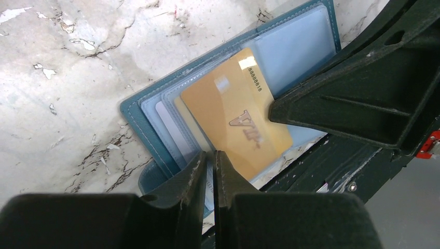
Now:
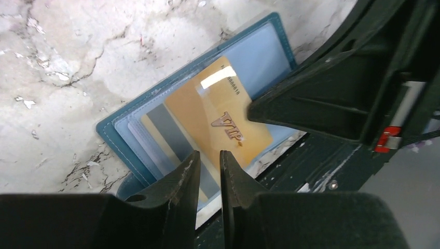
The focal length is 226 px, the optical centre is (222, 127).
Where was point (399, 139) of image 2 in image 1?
moved
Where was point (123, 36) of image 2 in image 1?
[156, 5]
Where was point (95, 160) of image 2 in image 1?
[115, 142]
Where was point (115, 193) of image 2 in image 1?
[135, 181]
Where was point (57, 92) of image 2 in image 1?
[81, 63]
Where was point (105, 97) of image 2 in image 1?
[131, 73]
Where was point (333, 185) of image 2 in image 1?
[352, 187]
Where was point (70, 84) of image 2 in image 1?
[95, 55]
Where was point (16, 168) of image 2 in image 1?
[30, 145]
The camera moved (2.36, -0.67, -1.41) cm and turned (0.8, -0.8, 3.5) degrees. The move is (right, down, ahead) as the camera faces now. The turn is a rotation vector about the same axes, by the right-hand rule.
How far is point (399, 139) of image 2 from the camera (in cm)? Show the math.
Match in image 1: it moved, so can't triangulate
Estimated depth ≈ 13.7 cm
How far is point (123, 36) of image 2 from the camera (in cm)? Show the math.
Match in image 1: (156, 5)
Lens distortion: small
With the camera's turn undone = (156, 5) rotated by (-0.8, 0.8, -3.5) degrees = (153, 14)
Shift in x = 153 - 123 = 30 px
Pixels from centre = 153 - 222 = -69 px
Depth = (focal length * move right - pixels from centre * move ahead) / shift = (226 * 2.36 - (-69) * (-1.41)) / 30 = (533.36 - 97.29) / 30 = 436.07 / 30 = 14.5 cm
